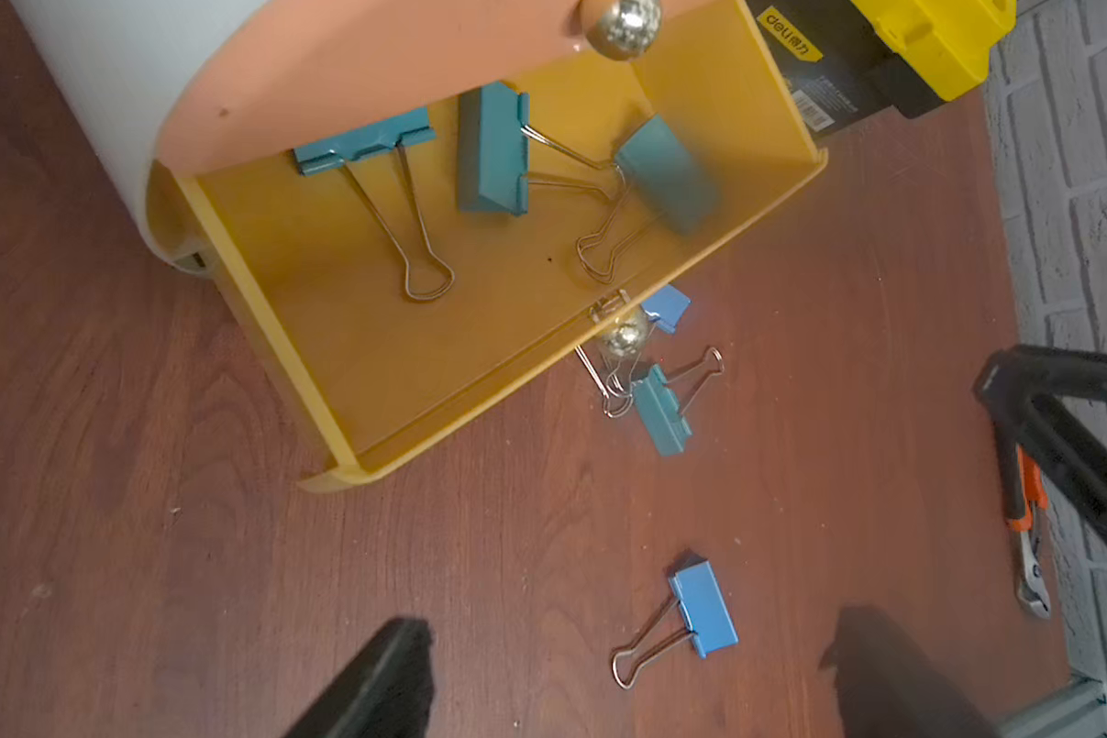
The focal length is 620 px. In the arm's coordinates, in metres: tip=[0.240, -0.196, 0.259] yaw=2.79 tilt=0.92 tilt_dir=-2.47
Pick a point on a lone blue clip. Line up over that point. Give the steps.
Lone blue clip: at (705, 611)
Where the gripper would land: (347, 523)
Gap right in the image ≈ 0.210 m
Gap up in the image ≈ -0.057 m
Image right, in the arm's axes = (cos(yaw), sin(yaw)) = (cos(2.79), sin(2.79)) = (-0.939, 0.344)
Image up, in the arm's axes = (-sin(yaw), cos(yaw)) = (-0.344, -0.939)
Move = gap right × image right + gap up × image up = 0.210 × (-0.939, 0.344) + (-0.057) × (-0.344, -0.939) = (-0.178, 0.126) m
New position = tip + move = (0.240, -0.196) + (-0.178, 0.126) = (0.062, -0.070) m
Distance to move = √((-0.178)² + 0.126²) = 0.218 m
Lined up to begin with (within 0.02 m)? 0.218 ≥ 0.02, so no
